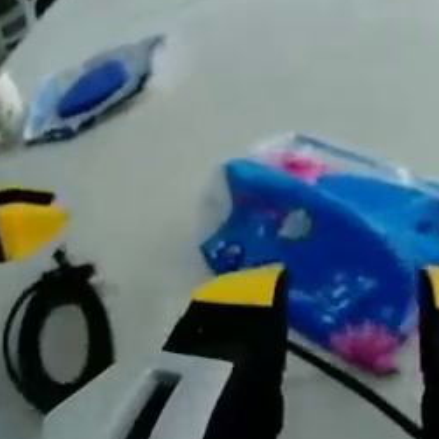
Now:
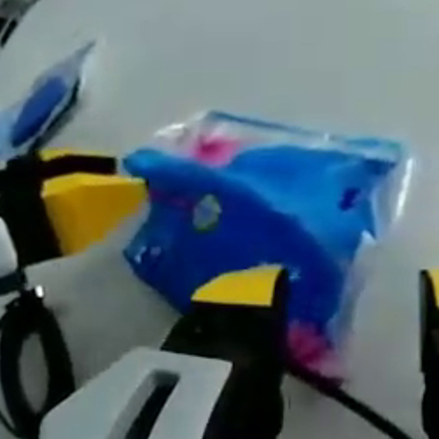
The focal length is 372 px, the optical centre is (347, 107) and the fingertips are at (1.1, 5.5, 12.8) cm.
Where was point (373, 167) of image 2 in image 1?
out of view
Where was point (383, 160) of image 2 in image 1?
out of view
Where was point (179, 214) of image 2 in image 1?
[266, 221]
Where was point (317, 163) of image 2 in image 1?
[402, 195]
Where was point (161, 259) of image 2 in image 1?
[242, 258]
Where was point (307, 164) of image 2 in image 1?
[393, 194]
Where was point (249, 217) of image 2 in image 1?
[343, 233]
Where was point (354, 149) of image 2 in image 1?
[431, 190]
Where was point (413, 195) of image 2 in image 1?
out of view
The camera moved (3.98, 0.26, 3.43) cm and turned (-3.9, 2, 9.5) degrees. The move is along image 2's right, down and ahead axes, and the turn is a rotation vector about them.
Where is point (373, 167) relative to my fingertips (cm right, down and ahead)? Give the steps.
Match in image 1: out of view, so can't triangulate
Depth: about 15.2 cm
Right of the camera = (x - centre x) * depth / focal length = (373 - 347) * 15.2 / 372 = 1.1 cm
Down from the camera = (y - centre y) * depth / focal length = (167 - 107) * 15.2 / 372 = 2.5 cm
Offset = (right, down, depth) - fingertips = (1.1, 2.5, 15.2) - (1.1, 5.5, 12.8) = (0.0, -3.0, 2.4) cm
If I closed now, would that point be between the fingertips? no
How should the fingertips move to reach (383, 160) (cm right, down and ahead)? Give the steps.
Match in image 1: out of view, so can't triangulate
Depth: about 15.4 cm
Right of the camera = (x - centre x) * depth / focal length = (383 - 347) * 15.4 / 372 = 1.5 cm
Down from the camera = (y - centre y) * depth / focal length = (160 - 107) * 15.4 / 372 = 2.2 cm
Offset = (right, down, depth) - fingertips = (1.5, 2.2, 15.4) - (1.1, 5.5, 12.8) = (0.4, -3.3, 2.6) cm
If I closed now, would that point be between the fingertips? no
